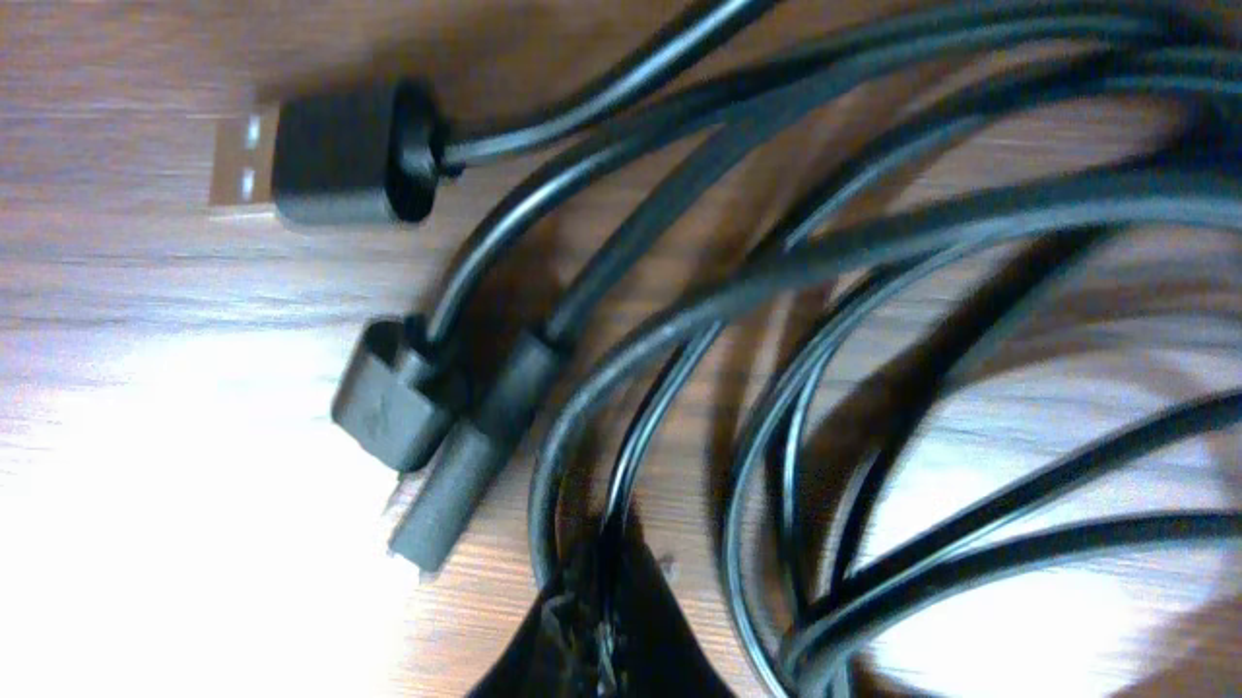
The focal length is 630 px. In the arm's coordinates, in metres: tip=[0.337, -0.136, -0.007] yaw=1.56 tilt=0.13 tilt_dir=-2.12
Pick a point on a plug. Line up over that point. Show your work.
Plug: at (330, 156)
Going straight down, the gripper lands at: (618, 560)
Offset right in the picture ≈ -0.035 m
Offset up in the picture ≈ 0.061 m
Picture right, in the arm's axes = (cos(yaw), sin(yaw)) = (cos(1.56), sin(1.56)) = (0.011, 1.000)
Picture up, in the arm's axes = (-sin(yaw), cos(yaw)) = (-1.000, 0.011)
Move = offset right × picture right + offset up × picture up = -0.035 × (0.011, 1.000) + 0.061 × (-1.000, 0.011) = (-0.061, -0.034) m
Target = tip + move = (0.337, -0.136) + (-0.061, -0.034) = (0.276, -0.170) m
Length of the move = √((-0.061)² + (-0.034)²) = 0.070 m
Lined up before moving (within 0.02 m)? 0.070 ≥ 0.02, so no
